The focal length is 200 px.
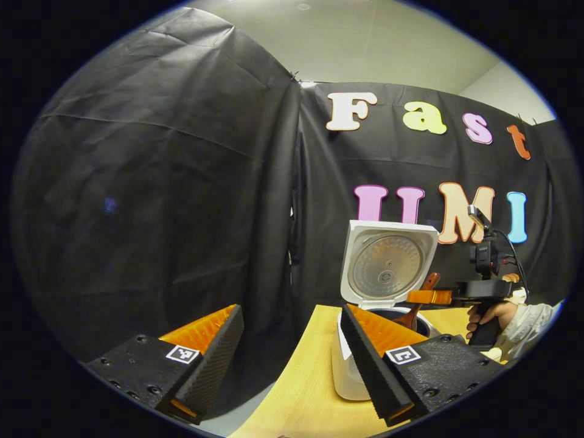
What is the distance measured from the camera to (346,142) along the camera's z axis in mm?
843

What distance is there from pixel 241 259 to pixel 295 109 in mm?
827

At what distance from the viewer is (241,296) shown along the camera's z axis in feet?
1.90

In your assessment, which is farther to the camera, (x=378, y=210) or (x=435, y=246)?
(x=378, y=210)

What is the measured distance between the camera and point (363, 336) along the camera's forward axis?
8.9 centimetres

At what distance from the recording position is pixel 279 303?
0.79m

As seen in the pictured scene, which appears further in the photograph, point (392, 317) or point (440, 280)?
point (440, 280)

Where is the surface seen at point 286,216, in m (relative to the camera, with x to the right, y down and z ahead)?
(-0.021, -0.010, 0.791)

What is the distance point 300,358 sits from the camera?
386mm

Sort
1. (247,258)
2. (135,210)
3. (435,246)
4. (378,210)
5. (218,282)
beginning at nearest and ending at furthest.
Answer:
(135,210) → (435,246) → (218,282) → (247,258) → (378,210)

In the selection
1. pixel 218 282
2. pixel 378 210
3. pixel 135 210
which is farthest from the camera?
pixel 378 210

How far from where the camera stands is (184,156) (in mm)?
341

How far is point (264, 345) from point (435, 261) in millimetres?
874

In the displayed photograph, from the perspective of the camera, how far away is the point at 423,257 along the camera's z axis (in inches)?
15.30

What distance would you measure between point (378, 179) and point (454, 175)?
37.3cm

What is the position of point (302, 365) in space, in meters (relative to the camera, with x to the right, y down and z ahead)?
(0.024, 0.417, 0.354)

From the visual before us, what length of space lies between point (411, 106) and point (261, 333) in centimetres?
140.5

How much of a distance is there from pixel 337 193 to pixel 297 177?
197mm

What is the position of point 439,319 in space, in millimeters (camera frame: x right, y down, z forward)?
(566, 434, 486)

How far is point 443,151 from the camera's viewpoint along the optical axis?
63.0cm

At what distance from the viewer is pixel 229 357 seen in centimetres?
9.1

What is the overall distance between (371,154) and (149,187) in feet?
2.79
